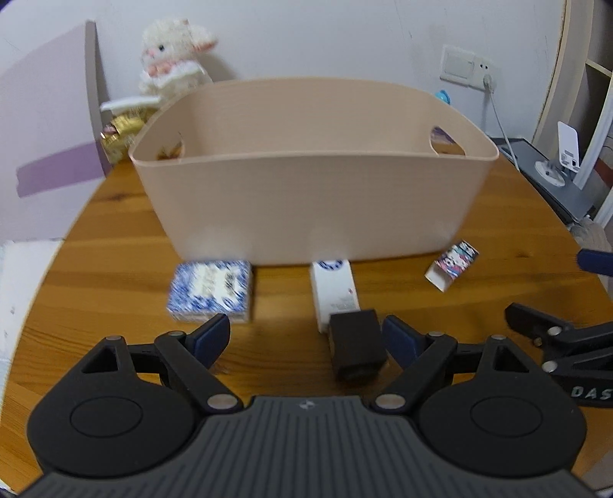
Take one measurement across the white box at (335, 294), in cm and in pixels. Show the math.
True size ≈ 3.4 cm
Edge pixels: (313, 298), (356, 291)
Size in pixels = √((356 − 313)² + (298 − 291)²) = 44 px
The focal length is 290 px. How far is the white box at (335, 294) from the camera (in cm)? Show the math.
Depth = focal length × true size ÷ size in pixels = 290 × 3.4 ÷ 44 = 22.4 cm
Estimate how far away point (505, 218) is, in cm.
31.6
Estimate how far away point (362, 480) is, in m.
0.04
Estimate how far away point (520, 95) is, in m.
0.54
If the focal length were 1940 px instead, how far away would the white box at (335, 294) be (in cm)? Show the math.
Depth = focal length × true size ÷ size in pixels = 1940 × 3.4 ÷ 44 = 149.9 cm
